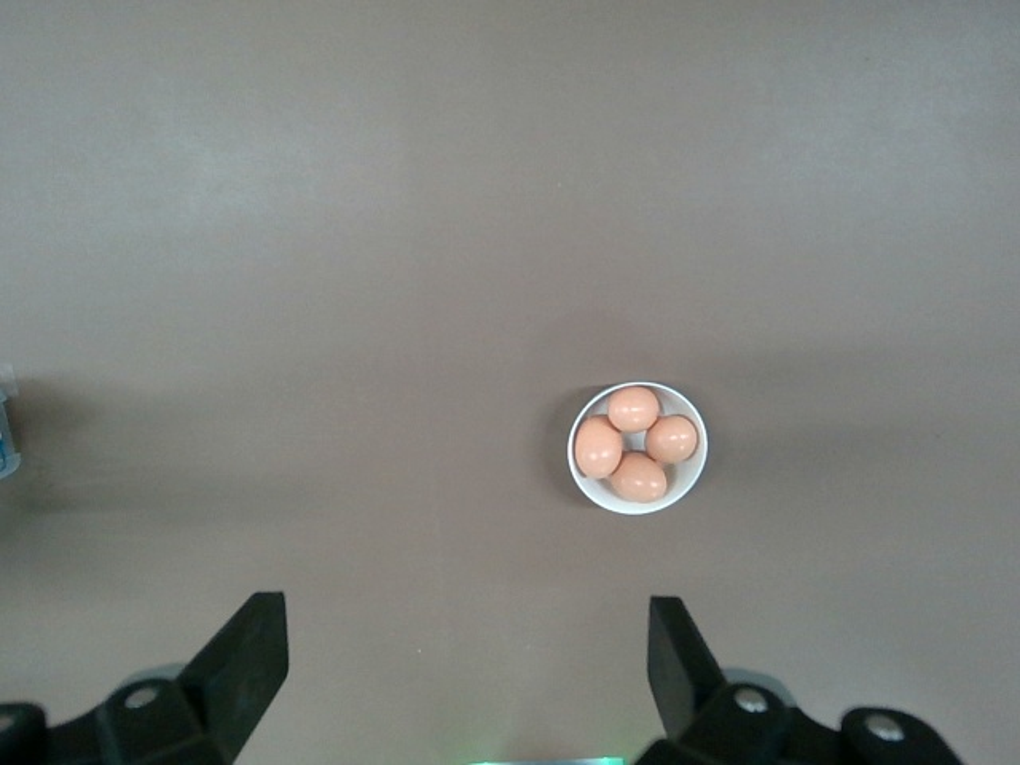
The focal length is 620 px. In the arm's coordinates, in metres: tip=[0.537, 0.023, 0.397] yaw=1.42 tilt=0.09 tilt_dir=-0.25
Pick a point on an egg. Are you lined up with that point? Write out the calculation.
Egg: at (596, 439)
Where the gripper would land: (501, 360)
Offset right in the image ≈ 0.081 m
Offset up in the image ≈ -0.062 m
Image right, in the arm's axes = (cos(yaw), sin(yaw)) = (cos(1.42), sin(1.42)) = (0.150, 0.989)
Image up, in the arm's axes = (-sin(yaw), cos(yaw)) = (-0.989, 0.150)
Move = offset right × image right + offset up × image up = 0.081 × (0.150, 0.989) + (-0.062) × (-0.989, 0.150) = (0.073, 0.071) m
Goal = tip + move = (0.537, 0.023) + (0.073, 0.071) = (0.610, 0.094) m
Length of the move = √(0.073² + 0.071²) = 0.102 m
Lined up (within 0.02 m)? 0.102 ≥ 0.02, so no
